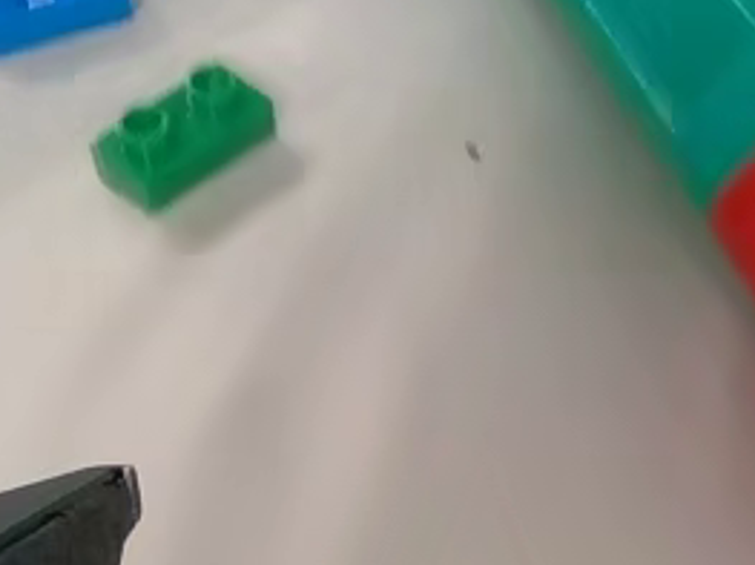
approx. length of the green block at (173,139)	3.3 centimeters.
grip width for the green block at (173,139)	1.6 centimeters.
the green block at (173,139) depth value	20.7 centimeters.
